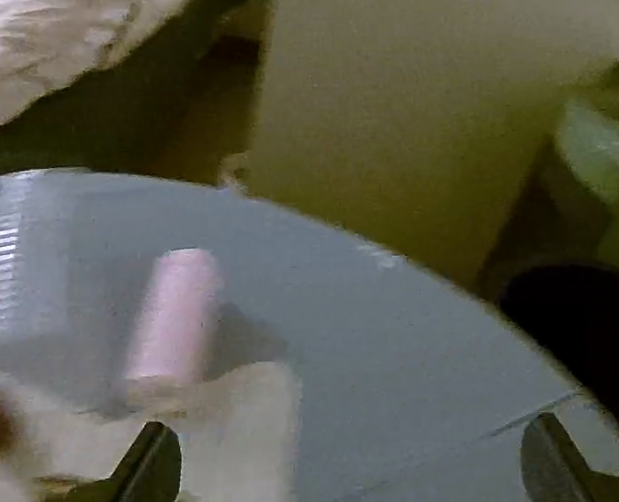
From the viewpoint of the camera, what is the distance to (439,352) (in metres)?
0.27

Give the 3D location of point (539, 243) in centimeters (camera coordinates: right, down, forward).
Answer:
(25.5, -1.0, 59.6)

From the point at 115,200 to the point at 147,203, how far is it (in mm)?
19

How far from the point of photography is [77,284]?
26.0 cm

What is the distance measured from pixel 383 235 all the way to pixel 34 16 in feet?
1.98

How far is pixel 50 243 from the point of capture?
0.902 feet

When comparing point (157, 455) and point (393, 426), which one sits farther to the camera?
point (393, 426)

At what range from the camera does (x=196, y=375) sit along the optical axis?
236 mm

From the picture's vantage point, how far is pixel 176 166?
1193 mm

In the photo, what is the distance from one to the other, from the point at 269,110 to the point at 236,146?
64.4 centimetres

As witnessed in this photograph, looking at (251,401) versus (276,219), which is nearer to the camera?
(251,401)

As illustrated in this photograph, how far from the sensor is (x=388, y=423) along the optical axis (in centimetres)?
23.6

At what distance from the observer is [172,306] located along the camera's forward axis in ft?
0.75

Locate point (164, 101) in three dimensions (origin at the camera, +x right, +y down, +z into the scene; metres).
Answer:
(-0.293, -0.302, 1.092)

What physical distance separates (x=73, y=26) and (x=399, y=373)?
0.75m

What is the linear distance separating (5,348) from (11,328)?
12 mm

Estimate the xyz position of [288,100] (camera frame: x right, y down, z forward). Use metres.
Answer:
(-0.026, -0.183, 0.672)

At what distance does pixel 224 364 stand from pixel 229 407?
22 mm

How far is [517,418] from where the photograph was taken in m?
0.25

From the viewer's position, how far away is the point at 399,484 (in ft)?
0.70

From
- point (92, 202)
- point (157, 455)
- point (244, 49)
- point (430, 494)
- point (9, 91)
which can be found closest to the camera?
point (157, 455)

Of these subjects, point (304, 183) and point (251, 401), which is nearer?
point (251, 401)

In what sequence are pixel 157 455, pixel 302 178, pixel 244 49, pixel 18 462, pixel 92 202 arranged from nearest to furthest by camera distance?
1. pixel 157 455
2. pixel 18 462
3. pixel 92 202
4. pixel 302 178
5. pixel 244 49
